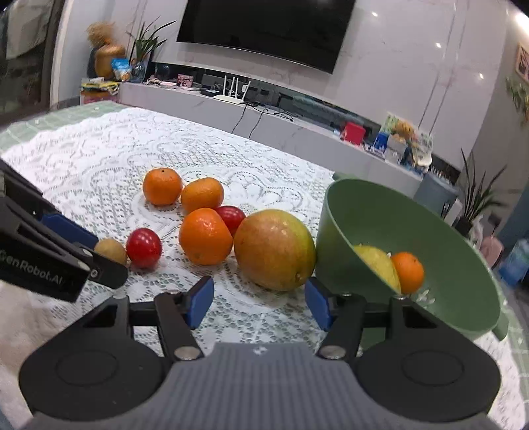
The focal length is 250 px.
[request] A mislabeled point sits on the wall-mounted television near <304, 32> although it was supposed to mark the orange near <204, 237>. Is the mistake an offset to the right or left?
[reply] right
[request] From the camera, which is not to the right of the other, the orange near <204, 237> or the wall-mounted television?
[reply] the orange
[request] Suppose the orange near <204, 237> and the wall-mounted television traded spots. Would the orange near <204, 237> then be farther from the camera than the wall-mounted television?
[reply] yes
